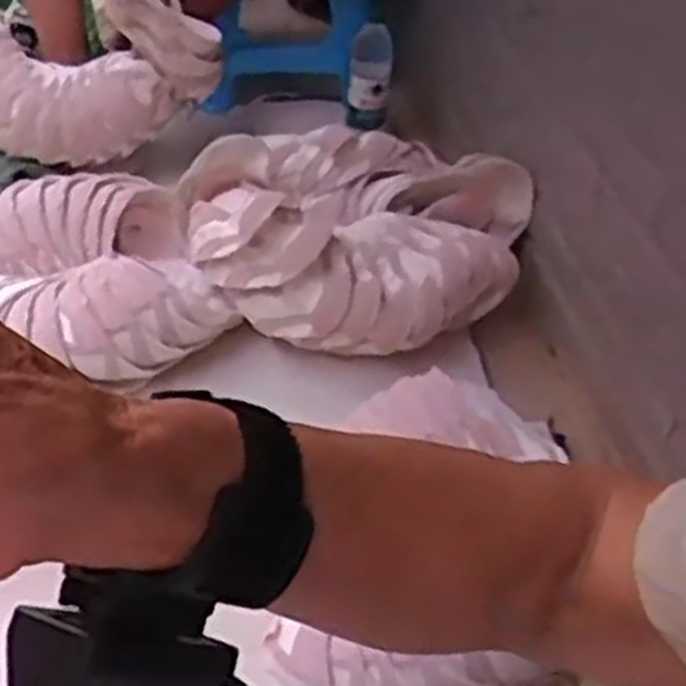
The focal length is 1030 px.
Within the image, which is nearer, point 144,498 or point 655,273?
point 144,498

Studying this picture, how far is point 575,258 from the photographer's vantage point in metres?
1.308

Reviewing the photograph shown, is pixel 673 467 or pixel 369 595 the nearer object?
pixel 369 595

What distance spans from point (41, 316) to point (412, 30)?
36.18 inches

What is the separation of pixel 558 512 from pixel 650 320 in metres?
0.782

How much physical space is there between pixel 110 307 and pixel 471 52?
0.625 metres

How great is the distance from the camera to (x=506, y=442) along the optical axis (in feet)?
3.748

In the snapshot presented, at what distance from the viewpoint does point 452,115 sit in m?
1.617

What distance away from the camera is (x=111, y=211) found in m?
1.350

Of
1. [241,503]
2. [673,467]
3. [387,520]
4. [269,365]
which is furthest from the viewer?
[269,365]

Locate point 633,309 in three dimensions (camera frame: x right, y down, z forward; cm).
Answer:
(31.2, -3.7, 114.0)

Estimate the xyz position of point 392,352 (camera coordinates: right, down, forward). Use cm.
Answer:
(6.1, 1.1, 130.0)

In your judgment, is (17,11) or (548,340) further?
(17,11)

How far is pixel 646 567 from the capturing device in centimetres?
33.4

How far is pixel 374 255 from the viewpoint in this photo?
4.256 feet

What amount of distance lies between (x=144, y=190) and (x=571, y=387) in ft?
2.049

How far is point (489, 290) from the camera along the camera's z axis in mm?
1308

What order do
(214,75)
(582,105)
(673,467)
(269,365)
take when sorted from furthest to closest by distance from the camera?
(214,75)
(269,365)
(582,105)
(673,467)

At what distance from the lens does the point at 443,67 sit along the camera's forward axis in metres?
1.546

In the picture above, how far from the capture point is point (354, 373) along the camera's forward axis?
1.334 meters

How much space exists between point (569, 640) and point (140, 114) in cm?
125.7

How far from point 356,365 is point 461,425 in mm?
275

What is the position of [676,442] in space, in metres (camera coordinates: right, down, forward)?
(0.333, 0.099, 1.070)
